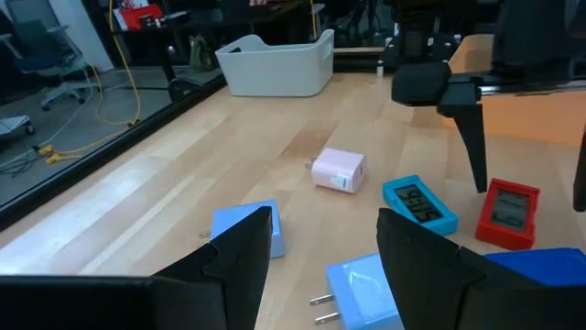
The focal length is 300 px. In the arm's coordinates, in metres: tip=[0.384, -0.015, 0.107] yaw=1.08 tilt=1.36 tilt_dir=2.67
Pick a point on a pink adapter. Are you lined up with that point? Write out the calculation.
Pink adapter: pixel (339, 171)
Spot straight below the gripper: below the picture
Offset right in the picture ≈ 0.023 m
Offset up in the picture ≈ 0.157 m
Picture right, in the arm's axes = (cos(yaw), sin(yaw)) = (cos(1.08), sin(1.08)) = (0.471, 0.882)
Picture up, in the arm's axes = (-sin(yaw), cos(yaw)) = (-0.882, 0.471)
Move = offset right × picture right + offset up × picture up = 0.023 × (0.471, 0.882) + 0.157 × (-0.882, 0.471) = (-0.128, 0.094) m
New position = tip + move = (0.384, -0.015) + (-0.128, 0.094) = (0.256, 0.079) m
Length of the move = √((-0.128)² + 0.094²) = 0.159 m
Lined up (within 0.02 m)? 0.159 ≥ 0.02, so no
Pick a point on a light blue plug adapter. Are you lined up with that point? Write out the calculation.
Light blue plug adapter: pixel (361, 292)
Spot straight below the gripper: below the picture
Offset right in the picture ≈ 0.021 m
Offset up in the picture ≈ 0.029 m
Picture right, in the arm's axes = (cos(yaw), sin(yaw)) = (cos(1.08), sin(1.08)) = (0.471, 0.882)
Picture up, in the arm's axes = (-sin(yaw), cos(yaw)) = (-0.882, 0.471)
Move = offset right × picture right + offset up × picture up = 0.021 × (0.471, 0.882) + 0.029 × (-0.882, 0.471) = (-0.016, 0.032) m
New position = tip + move = (0.384, -0.015) + (-0.016, 0.032) = (0.368, 0.017) m
Length of the move = √((-0.016)² + 0.032²) = 0.036 m
Lined up (within 0.02 m)? 0.036 ≥ 0.02, so no
